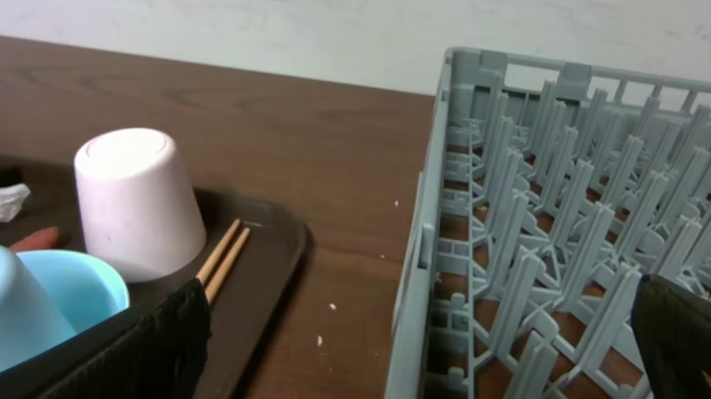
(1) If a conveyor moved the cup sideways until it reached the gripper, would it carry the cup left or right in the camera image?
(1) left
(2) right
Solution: 2
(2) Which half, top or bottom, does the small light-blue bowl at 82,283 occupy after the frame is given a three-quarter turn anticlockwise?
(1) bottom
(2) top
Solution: 2
